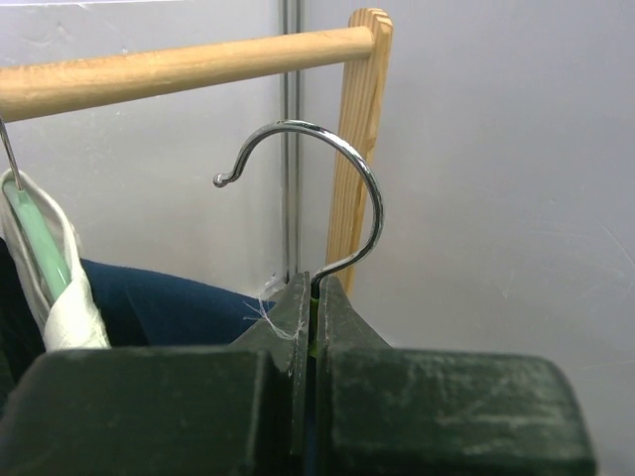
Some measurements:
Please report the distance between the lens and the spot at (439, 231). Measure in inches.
24.6 inches from the camera.

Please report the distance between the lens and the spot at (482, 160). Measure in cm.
The camera is 53.1 centimeters from the spot at (482, 160).

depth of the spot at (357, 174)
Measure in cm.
Approximately 45.1 centimeters.

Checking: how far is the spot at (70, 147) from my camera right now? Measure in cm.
The spot at (70, 147) sits about 46.6 centimeters away.

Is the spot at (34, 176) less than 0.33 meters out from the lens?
no

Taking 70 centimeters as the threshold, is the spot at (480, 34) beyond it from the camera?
no

